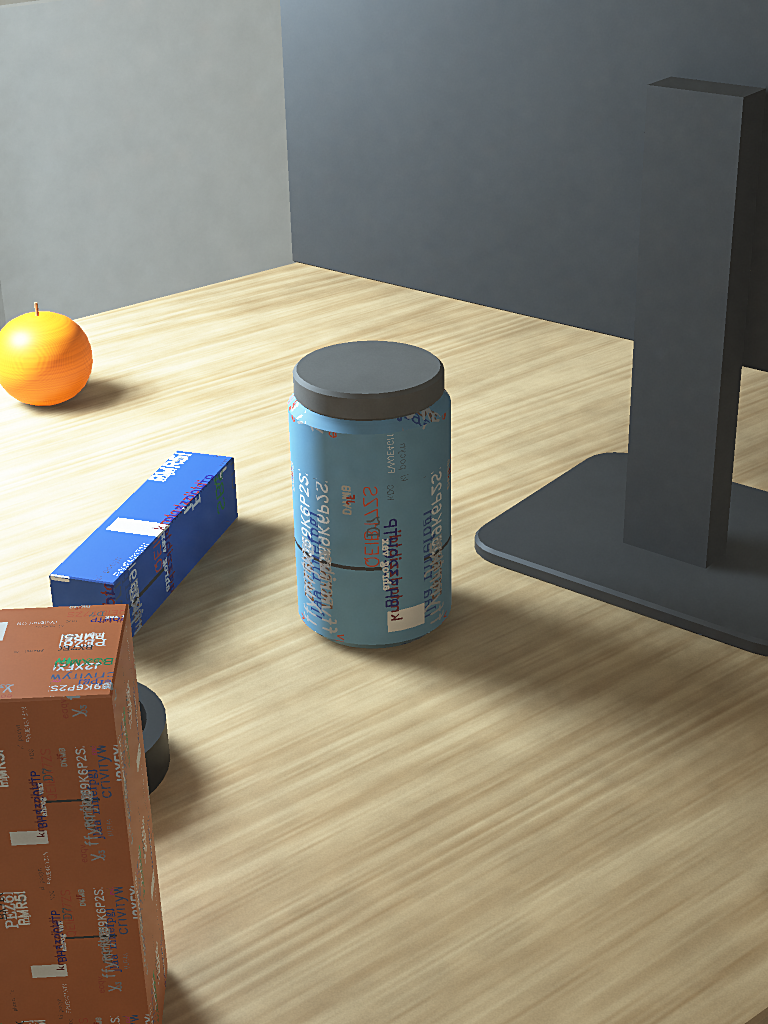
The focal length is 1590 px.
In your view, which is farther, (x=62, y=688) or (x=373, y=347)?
(x=373, y=347)

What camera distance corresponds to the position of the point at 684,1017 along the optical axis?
619 millimetres

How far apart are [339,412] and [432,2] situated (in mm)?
279

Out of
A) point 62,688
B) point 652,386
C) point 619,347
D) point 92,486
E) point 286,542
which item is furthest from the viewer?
point 619,347

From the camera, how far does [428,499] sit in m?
0.834

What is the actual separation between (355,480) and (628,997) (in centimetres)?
30.1

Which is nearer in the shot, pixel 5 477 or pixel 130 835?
pixel 130 835

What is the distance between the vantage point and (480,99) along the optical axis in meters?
0.929

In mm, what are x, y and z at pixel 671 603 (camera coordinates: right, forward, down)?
(160, 884, 51)

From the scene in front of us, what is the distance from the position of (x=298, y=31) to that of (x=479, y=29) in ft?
0.456

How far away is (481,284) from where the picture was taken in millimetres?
979

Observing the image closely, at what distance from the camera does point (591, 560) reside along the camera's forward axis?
36.65 inches

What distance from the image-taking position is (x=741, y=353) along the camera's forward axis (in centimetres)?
87.9

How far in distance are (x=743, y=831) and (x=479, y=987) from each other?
157 millimetres

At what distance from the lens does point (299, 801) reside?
0.747m

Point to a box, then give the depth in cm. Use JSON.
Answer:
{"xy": [151, 538], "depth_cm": 89.6}

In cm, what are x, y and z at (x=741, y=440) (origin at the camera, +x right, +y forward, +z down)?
(24.8, 110.2, -5.0)

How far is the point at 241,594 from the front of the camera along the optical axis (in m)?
0.924
